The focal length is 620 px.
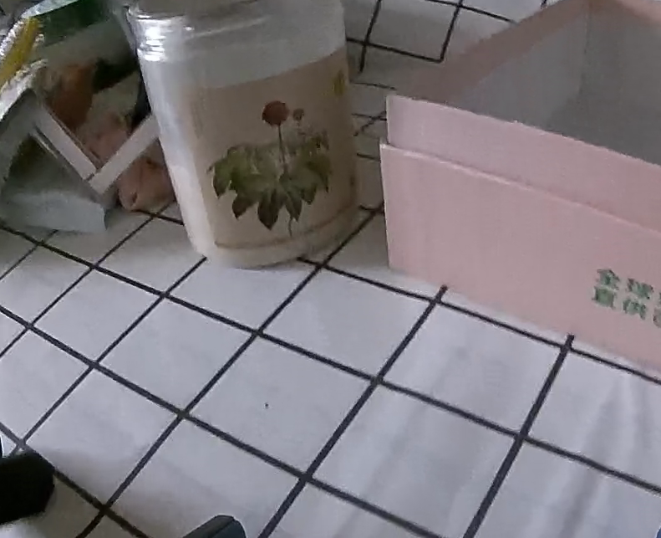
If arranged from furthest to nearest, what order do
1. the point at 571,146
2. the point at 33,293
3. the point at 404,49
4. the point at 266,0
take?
1. the point at 404,49
2. the point at 33,293
3. the point at 266,0
4. the point at 571,146

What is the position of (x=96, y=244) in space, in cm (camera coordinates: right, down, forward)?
(-11.0, -1.5, 28.0)

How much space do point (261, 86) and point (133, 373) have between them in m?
0.106

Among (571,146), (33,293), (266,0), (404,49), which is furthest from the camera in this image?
(404,49)

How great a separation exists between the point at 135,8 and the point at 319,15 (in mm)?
68

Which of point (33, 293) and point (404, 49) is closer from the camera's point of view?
point (33, 293)

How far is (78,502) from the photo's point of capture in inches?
6.81

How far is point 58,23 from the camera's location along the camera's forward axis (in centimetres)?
35.6

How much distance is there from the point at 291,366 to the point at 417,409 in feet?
0.150

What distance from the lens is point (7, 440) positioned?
0.647ft

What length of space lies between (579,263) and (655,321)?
0.095ft

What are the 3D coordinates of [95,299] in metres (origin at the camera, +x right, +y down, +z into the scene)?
(-0.098, 0.009, 0.248)

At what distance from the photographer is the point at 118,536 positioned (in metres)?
0.162

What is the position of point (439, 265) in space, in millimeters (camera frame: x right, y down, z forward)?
(38, -1, 214)

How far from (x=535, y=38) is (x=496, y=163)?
0.388 ft

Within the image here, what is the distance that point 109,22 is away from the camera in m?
0.379

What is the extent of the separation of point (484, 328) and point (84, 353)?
14.7 cm

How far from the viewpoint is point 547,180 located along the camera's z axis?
0.167 metres

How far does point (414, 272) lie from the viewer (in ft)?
0.738

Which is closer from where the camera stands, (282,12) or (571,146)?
(571,146)

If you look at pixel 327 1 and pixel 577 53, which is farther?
pixel 577 53

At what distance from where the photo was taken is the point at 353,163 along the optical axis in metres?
0.245

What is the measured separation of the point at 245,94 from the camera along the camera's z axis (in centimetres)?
20.3
